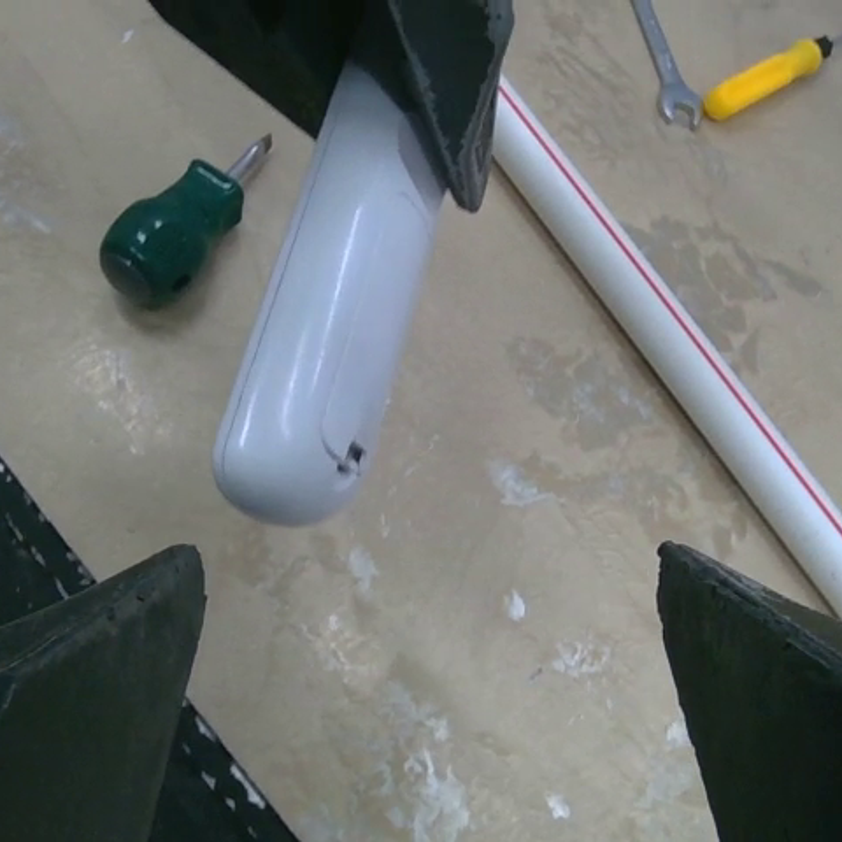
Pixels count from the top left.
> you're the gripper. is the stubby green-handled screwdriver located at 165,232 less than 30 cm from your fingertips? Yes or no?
yes
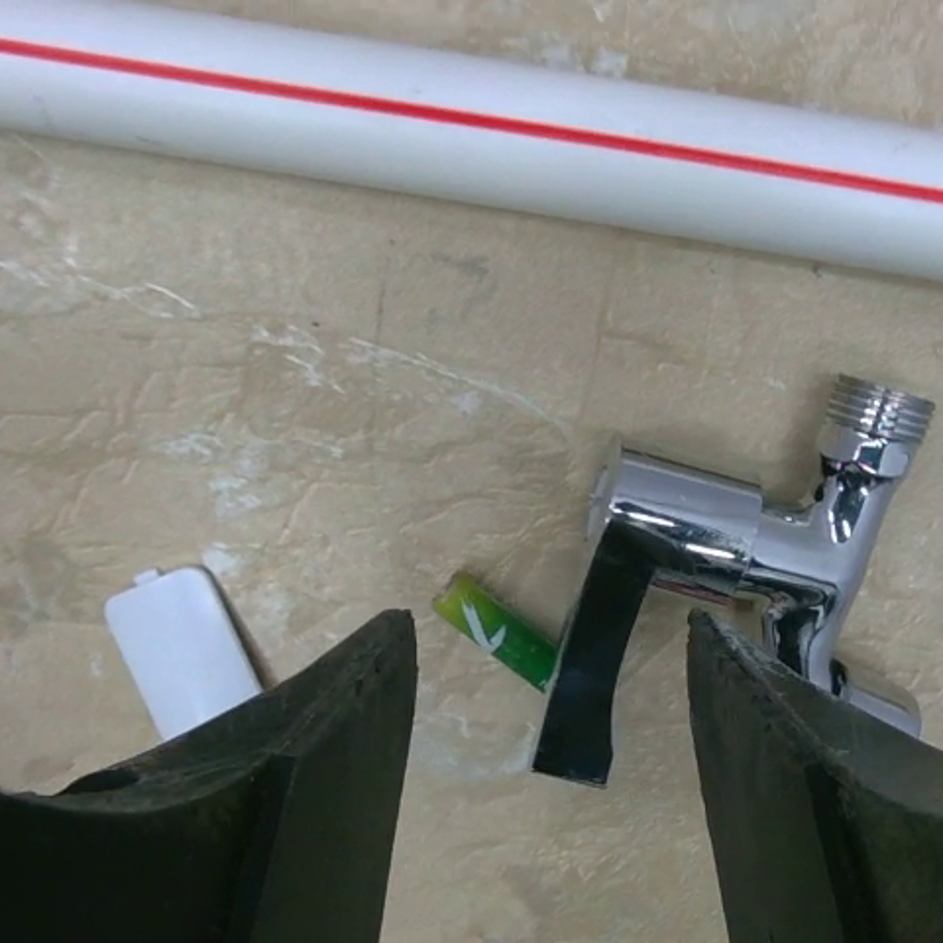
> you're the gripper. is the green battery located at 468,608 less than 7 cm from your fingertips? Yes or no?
yes
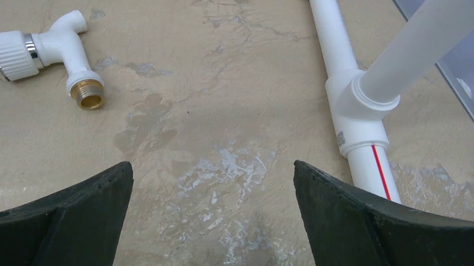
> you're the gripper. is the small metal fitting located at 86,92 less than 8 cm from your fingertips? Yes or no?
no
